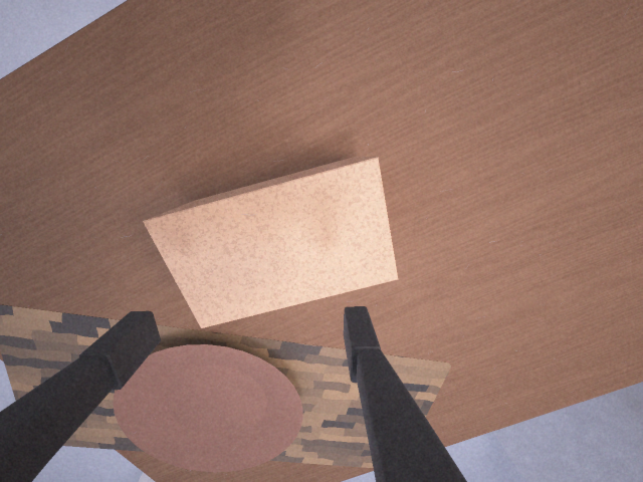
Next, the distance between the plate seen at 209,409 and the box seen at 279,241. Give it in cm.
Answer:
30.5 centimetres.
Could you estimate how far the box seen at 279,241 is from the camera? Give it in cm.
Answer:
17.1 centimetres.
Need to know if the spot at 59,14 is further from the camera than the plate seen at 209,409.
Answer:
Yes.
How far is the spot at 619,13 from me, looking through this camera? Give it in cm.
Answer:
19.8 centimetres.
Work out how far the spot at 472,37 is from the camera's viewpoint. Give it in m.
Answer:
0.199 metres.
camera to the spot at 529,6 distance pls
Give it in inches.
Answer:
7.6 inches.
